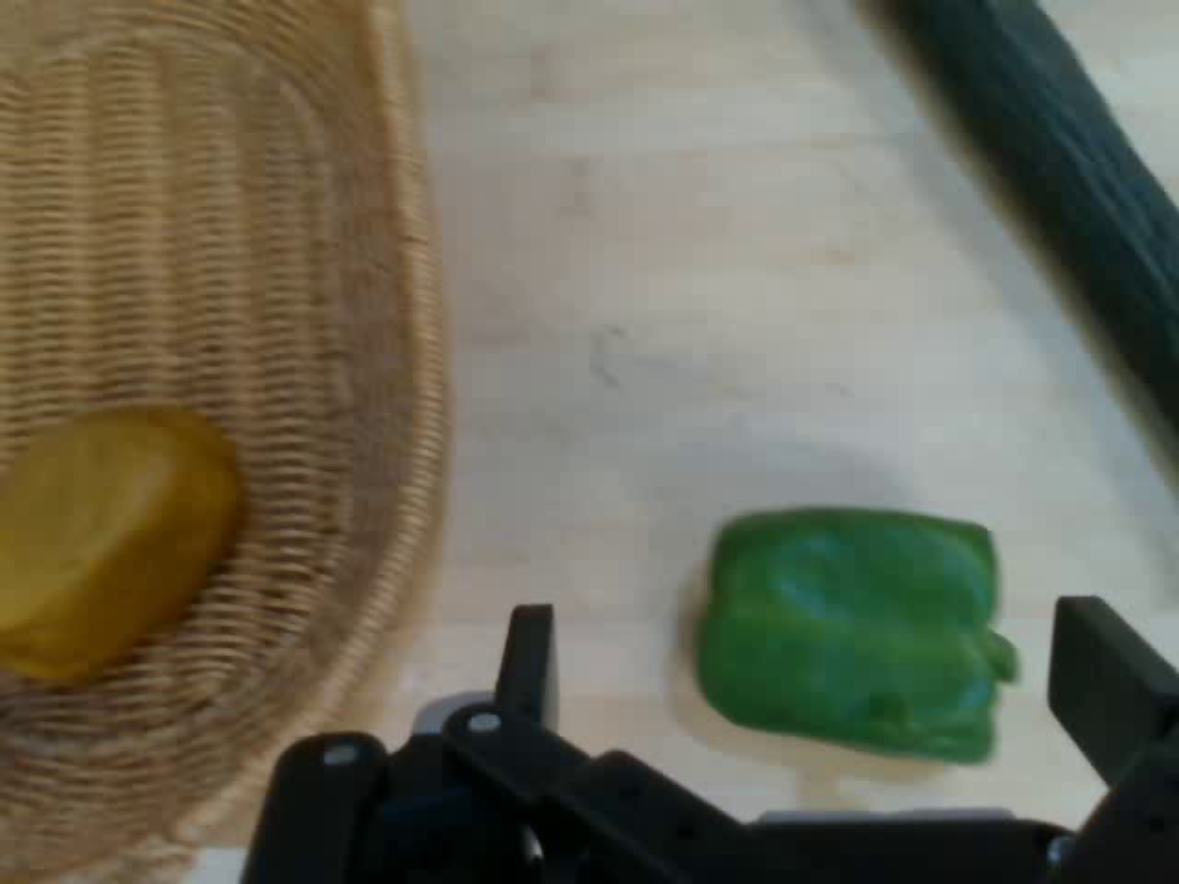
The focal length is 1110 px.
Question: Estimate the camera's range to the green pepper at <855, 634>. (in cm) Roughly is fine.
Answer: 30

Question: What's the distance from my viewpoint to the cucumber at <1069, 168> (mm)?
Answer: 351

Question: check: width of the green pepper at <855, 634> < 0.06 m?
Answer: no

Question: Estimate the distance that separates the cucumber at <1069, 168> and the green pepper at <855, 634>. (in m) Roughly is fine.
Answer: 0.17

